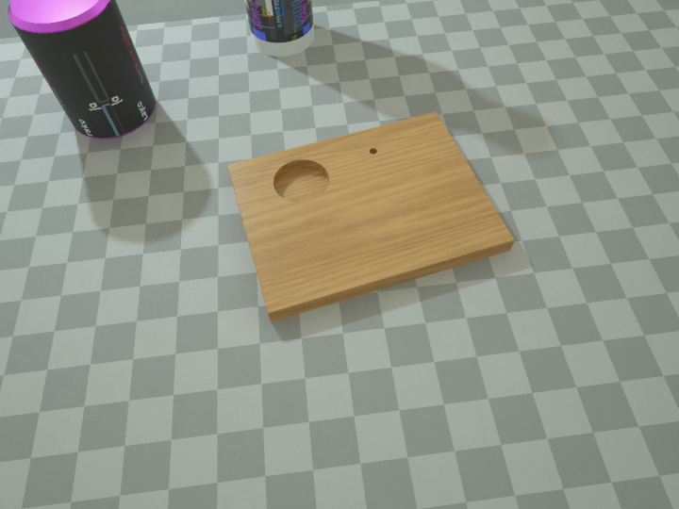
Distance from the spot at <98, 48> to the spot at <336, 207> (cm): 21.0
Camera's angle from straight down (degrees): 33
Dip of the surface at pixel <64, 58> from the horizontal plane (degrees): 90
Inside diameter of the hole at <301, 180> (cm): 4.3
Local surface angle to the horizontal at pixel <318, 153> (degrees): 0
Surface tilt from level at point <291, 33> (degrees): 90
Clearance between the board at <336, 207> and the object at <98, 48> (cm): 10.0
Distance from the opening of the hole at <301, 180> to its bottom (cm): 1.0
